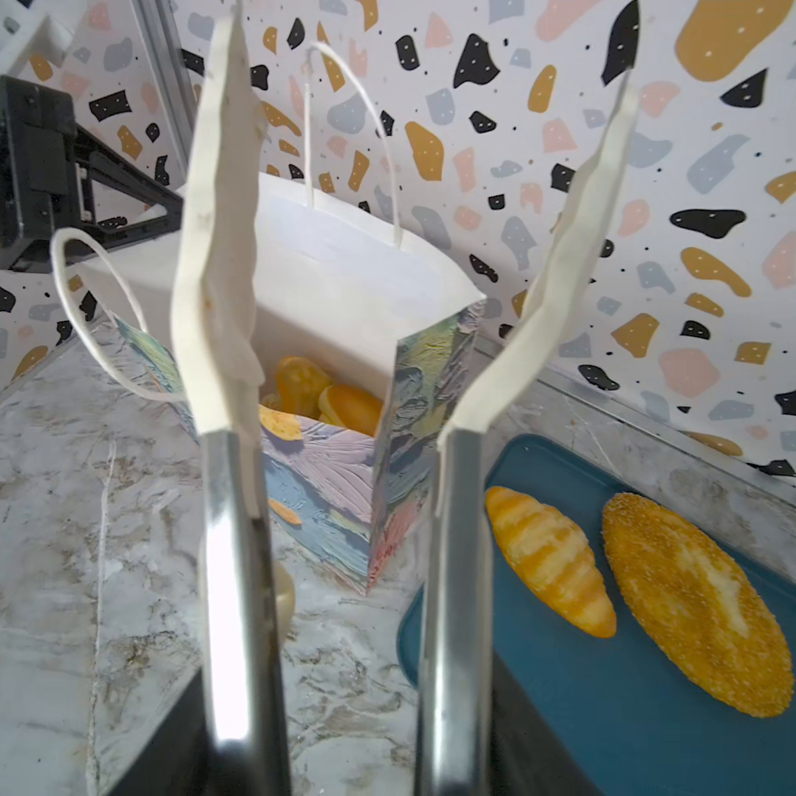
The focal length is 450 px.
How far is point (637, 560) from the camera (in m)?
0.378
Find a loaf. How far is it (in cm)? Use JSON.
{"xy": [698, 602], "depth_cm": 34.3}
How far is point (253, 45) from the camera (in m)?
0.515
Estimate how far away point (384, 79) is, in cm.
45.8
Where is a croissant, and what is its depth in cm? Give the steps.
Pixel: (548, 558)
Edges: (525, 584), (584, 533)
Size in pixels = √((584 - 525)² + (584 - 533)²) = 78 px
Real size ≈ 6.5 cm
Distance = focal length × real size / size in pixels = 450 × 6.5 / 78 = 37.5 cm
